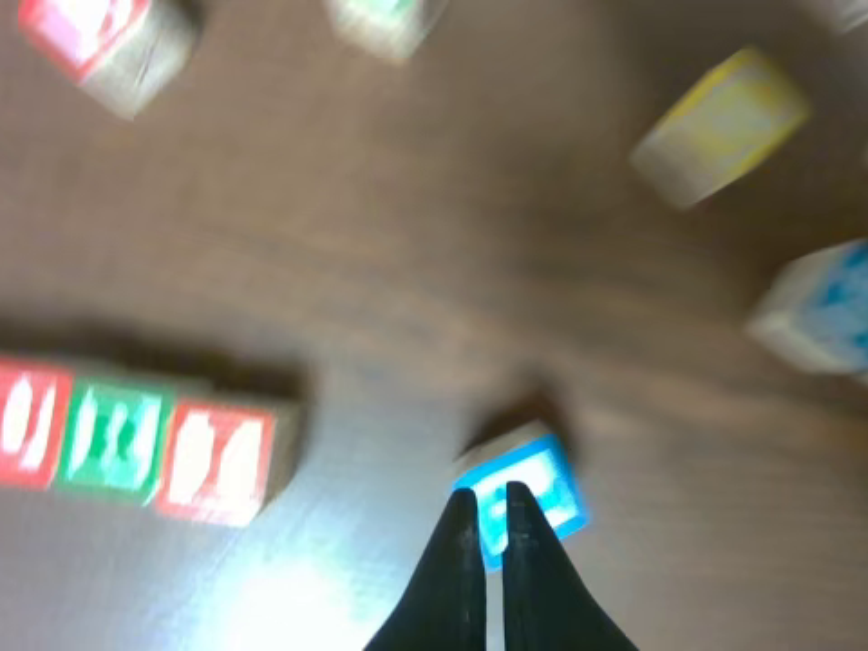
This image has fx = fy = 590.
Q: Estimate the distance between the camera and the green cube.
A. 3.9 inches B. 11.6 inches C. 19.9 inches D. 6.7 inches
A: D
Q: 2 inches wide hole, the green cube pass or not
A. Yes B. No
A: A
